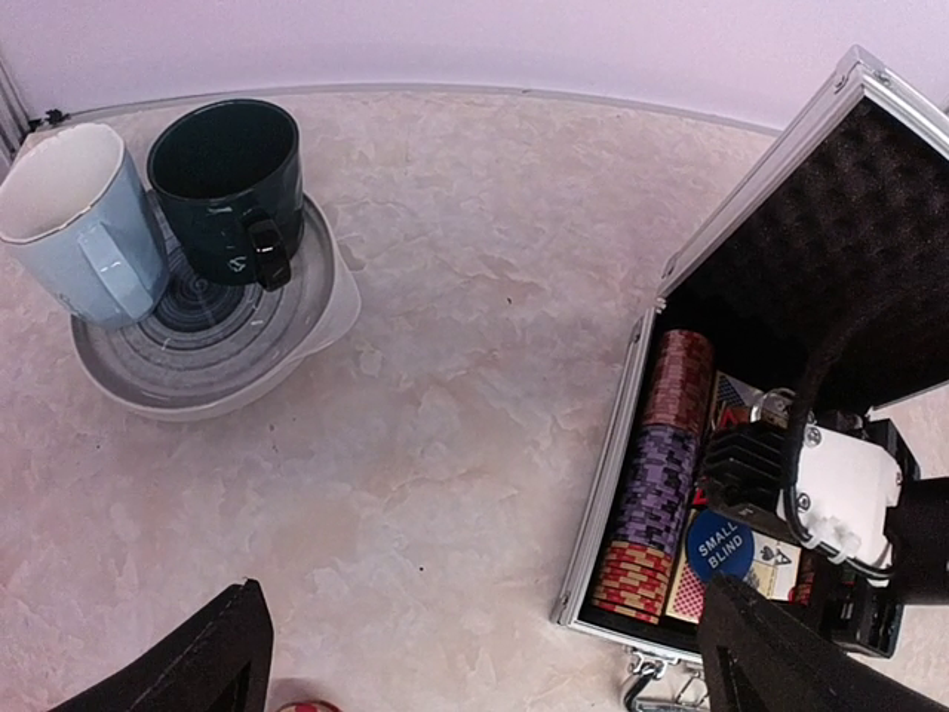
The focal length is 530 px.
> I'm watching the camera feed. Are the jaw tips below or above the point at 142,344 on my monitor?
below
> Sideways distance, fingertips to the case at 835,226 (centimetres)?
right 18 centimetres
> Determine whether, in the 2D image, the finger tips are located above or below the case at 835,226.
below
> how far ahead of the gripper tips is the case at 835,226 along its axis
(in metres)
0.16 metres
